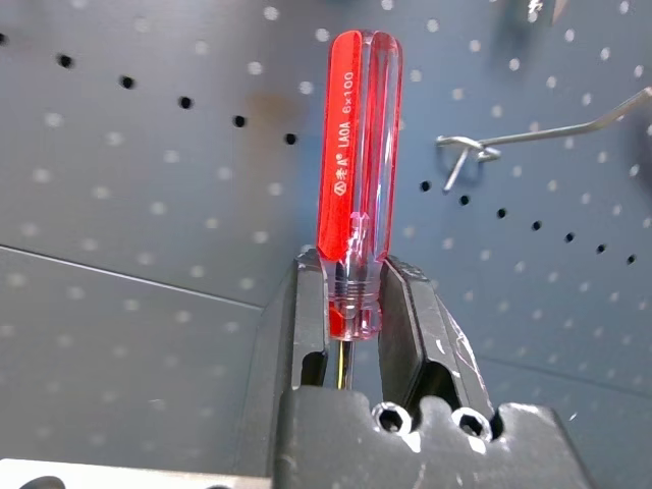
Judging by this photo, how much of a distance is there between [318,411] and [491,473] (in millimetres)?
36

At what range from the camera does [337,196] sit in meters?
0.171

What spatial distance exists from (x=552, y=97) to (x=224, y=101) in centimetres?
16.4

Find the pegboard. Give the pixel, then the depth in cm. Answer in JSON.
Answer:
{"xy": [153, 184], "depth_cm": 17.6}

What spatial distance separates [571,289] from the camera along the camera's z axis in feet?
0.735

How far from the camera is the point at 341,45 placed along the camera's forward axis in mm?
170

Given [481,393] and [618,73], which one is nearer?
[481,393]

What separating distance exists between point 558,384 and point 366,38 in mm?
221

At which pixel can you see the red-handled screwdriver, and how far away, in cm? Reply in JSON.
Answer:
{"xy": [357, 153], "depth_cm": 16.8}

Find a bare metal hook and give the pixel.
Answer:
[529,138]

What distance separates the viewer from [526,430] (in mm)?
90

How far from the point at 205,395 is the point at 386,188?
133 millimetres

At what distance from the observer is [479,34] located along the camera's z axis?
188mm

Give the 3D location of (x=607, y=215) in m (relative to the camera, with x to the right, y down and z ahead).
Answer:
(0.161, -0.020, 0.219)

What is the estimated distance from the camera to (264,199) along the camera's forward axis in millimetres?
185

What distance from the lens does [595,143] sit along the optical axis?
210 millimetres

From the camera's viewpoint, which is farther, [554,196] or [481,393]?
[554,196]

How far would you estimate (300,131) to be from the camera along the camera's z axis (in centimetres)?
18.2

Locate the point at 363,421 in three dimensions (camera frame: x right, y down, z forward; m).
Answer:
(0.009, 0.037, 0.087)

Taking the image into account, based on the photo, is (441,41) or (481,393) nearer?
(481,393)
